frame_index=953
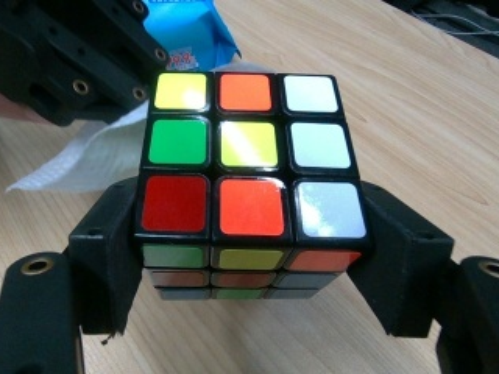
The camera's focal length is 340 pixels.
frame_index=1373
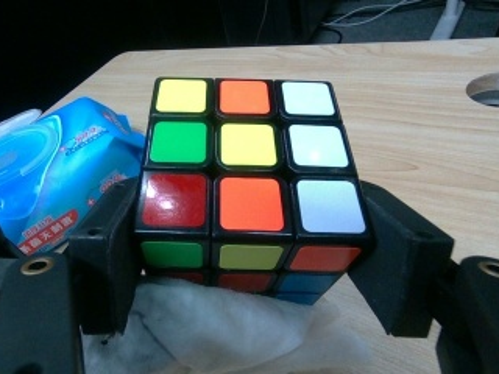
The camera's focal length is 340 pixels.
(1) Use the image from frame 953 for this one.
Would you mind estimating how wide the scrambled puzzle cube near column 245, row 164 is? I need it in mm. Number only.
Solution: 49
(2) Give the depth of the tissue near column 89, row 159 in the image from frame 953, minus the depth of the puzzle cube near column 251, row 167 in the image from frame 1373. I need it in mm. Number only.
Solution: 48
